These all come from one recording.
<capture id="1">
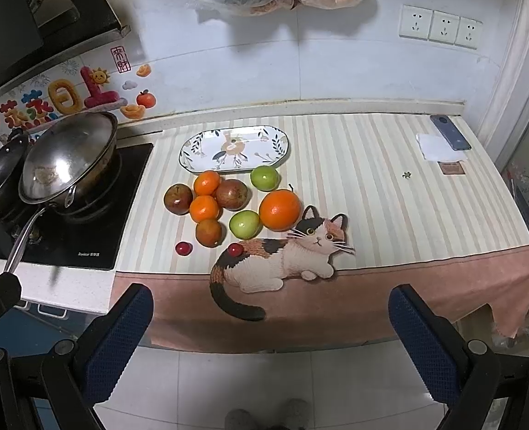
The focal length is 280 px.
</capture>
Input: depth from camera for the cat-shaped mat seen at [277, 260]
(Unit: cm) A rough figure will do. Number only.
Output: 54
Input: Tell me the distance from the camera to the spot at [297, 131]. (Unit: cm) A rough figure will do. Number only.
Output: 75
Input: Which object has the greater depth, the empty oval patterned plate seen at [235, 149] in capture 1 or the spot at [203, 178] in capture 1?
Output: empty oval patterned plate seen at [235, 149] in capture 1
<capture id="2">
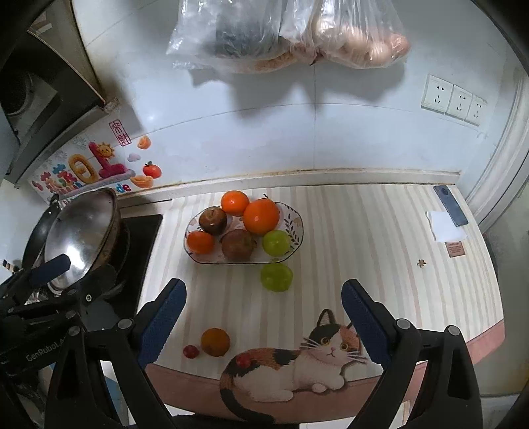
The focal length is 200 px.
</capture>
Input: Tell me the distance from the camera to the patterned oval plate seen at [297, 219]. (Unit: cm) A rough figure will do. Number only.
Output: 46
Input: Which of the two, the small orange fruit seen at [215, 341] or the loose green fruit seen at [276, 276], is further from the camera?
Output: loose green fruit
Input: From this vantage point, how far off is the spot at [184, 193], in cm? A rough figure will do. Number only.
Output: 58
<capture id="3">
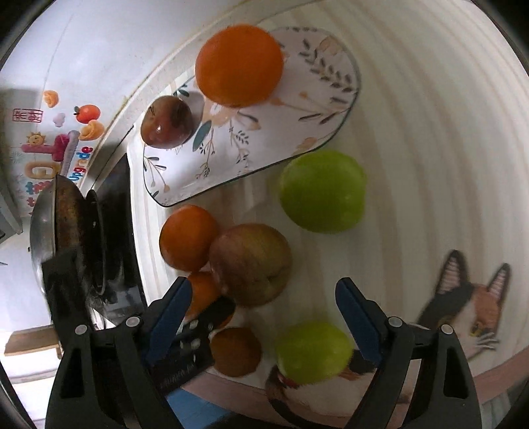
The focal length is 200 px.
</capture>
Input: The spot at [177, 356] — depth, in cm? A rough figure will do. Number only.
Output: 9
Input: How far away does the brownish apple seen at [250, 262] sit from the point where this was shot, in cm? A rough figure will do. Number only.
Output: 14
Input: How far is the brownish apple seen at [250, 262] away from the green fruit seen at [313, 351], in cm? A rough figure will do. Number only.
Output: 8
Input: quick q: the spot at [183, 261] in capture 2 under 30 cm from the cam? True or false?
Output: false
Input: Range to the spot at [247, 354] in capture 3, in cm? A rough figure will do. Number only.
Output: 16
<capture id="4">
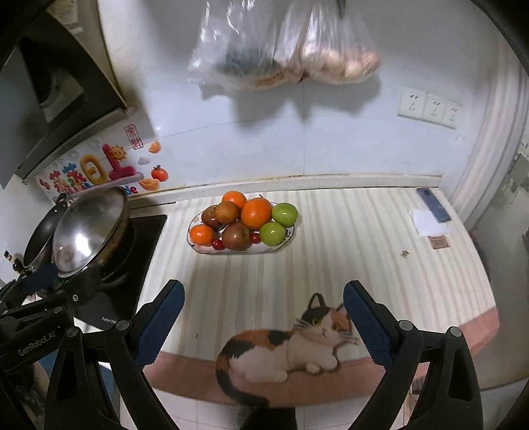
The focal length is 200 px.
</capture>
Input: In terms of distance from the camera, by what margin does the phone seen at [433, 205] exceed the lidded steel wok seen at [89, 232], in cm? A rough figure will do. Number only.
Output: 14
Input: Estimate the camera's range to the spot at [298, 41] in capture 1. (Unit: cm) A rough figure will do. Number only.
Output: 61
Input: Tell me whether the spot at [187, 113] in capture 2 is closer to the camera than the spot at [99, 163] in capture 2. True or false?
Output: true
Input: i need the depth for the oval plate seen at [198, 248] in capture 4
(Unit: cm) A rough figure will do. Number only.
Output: 49
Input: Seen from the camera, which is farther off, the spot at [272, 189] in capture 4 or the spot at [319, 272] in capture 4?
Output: spot at [272, 189] in capture 4
